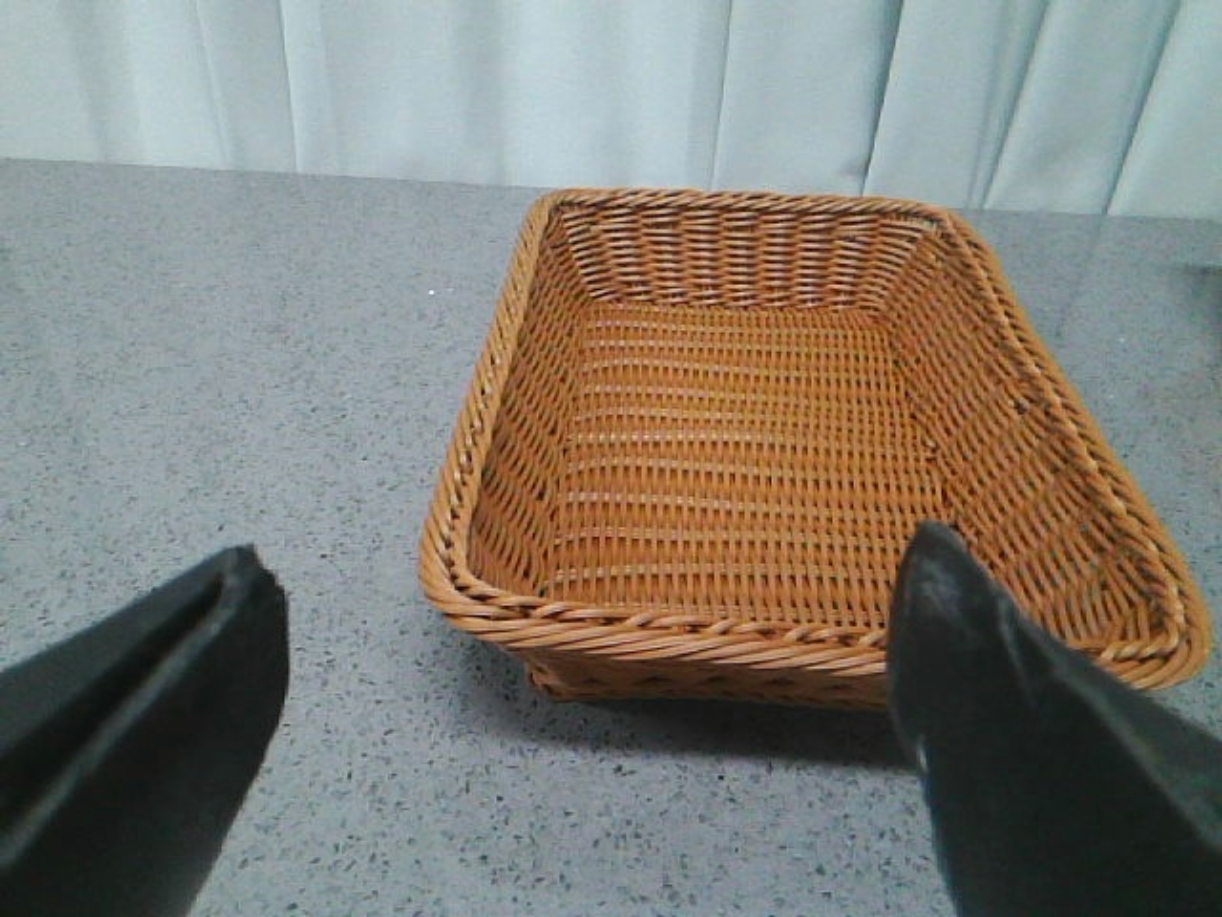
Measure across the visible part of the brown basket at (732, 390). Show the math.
True size: about 24.0 cm
Edges: (454, 439), (1115, 459)
Apparent size = sqrt((1115 - 454)^2 + (459 - 439)^2) = 661 px
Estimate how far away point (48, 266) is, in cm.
57.5
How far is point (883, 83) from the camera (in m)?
0.66
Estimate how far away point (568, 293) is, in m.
0.51
